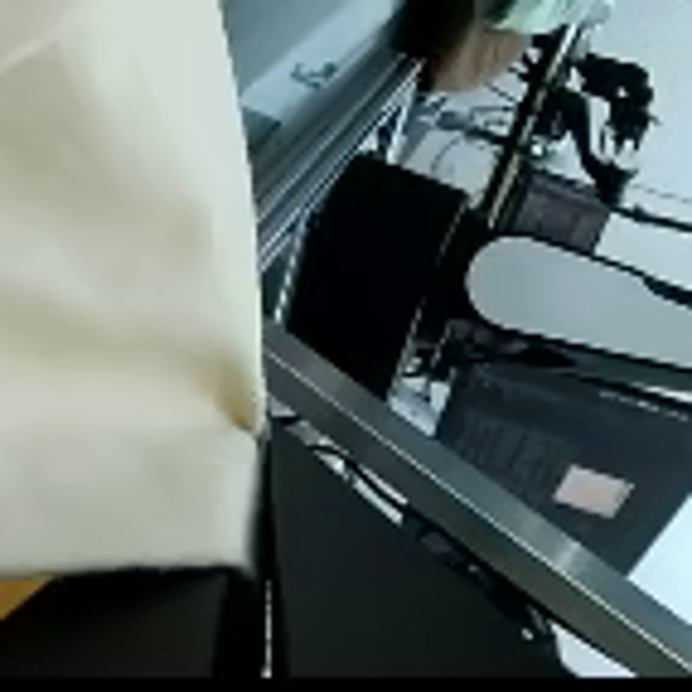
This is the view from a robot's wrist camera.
Between the surface at 660,408 and the surface at 491,539, the one closer to the camera is the surface at 491,539.
The surface at 558,597 lies at roughly 434 mm from the camera.
Measured in 3D, the distance from the surface at 491,539 to the surface at 621,505 is 1322 mm.
The camera depth at the surface at 621,505 is 1713 mm.
The distance between the lens and the surface at 273,234 is 575 mm.
Checking the surface at 641,21 against the surface at 297,104, the one with less depth is the surface at 297,104.
The distance of the surface at 273,234 from the surface at 297,104 is about 69 mm.
